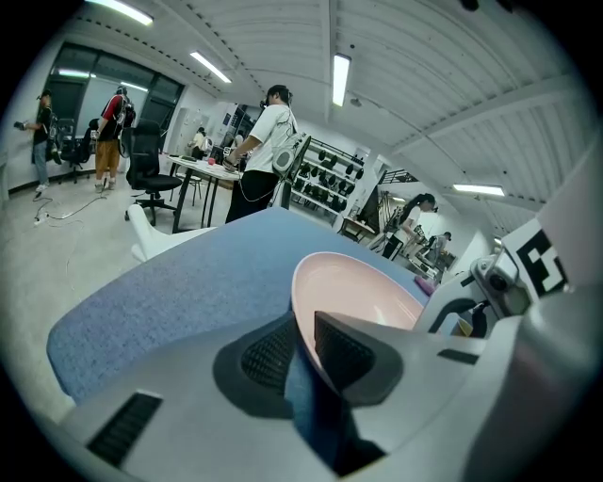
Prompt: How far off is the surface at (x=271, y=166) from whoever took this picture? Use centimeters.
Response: About 92.8 centimeters.

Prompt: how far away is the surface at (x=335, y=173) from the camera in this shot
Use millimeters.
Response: About 3001 millimeters.

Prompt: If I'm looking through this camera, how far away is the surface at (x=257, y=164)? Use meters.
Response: About 0.901 meters.

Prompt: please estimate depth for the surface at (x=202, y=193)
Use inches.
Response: About 93.5 inches.

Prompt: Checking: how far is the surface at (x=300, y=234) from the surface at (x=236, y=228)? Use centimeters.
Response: About 16.0 centimeters.

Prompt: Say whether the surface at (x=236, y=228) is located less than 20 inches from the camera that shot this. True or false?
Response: True.

